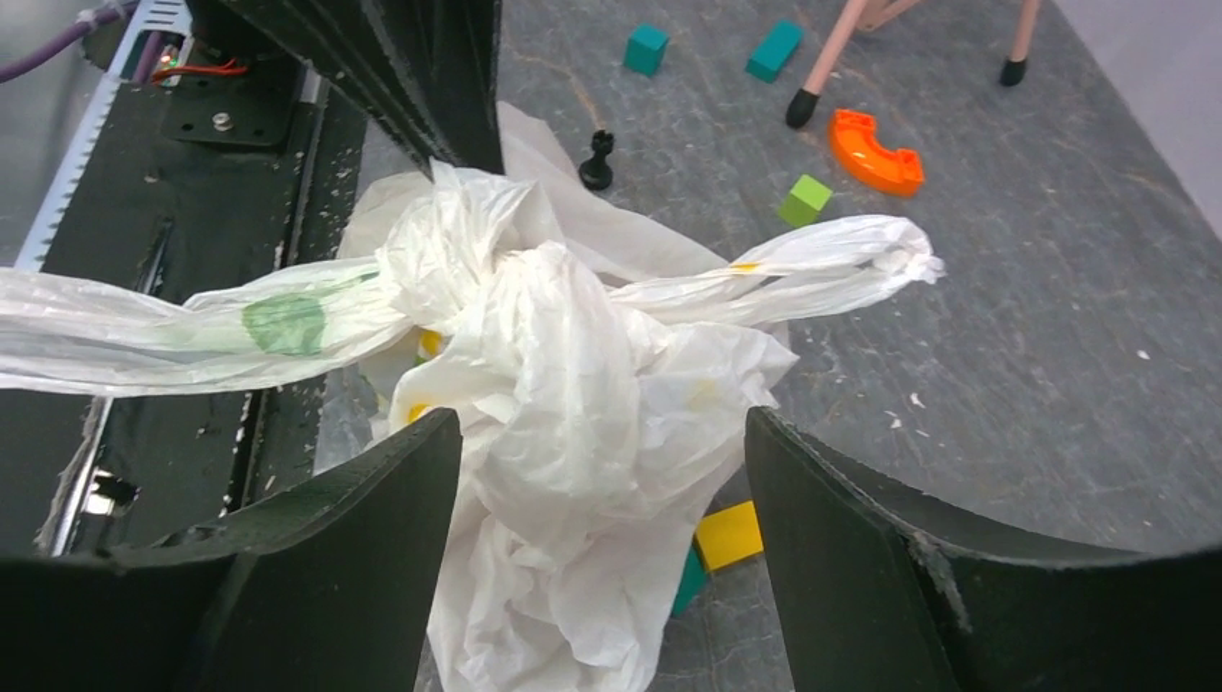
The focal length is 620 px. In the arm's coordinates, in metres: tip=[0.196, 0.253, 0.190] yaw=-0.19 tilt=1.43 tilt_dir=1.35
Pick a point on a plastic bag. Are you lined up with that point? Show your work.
Plastic bag: at (600, 359)
Where the gripper would land if it went straight down: (600, 425)
Error right in the image ≈ -0.001 m
Error up in the image ≈ 0.016 m
Image right, in the arm's axes = (cos(yaw), sin(yaw)) = (cos(-0.19), sin(-0.19)) = (0.982, -0.189)
Image up, in the arm's axes = (-sin(yaw), cos(yaw)) = (0.189, 0.982)
Move = error right * image right + error up * image up = -0.001 * (0.982, -0.189) + 0.016 * (0.189, 0.982) = (0.002, 0.016) m
New position = tip + move = (0.196, 0.253) + (0.002, 0.016) = (0.198, 0.269) m
Distance to move = sqrt(0.002^2 + 0.016^2) = 0.016 m
Lined up (within 0.02 m)? 0.016 < 0.02, so yes
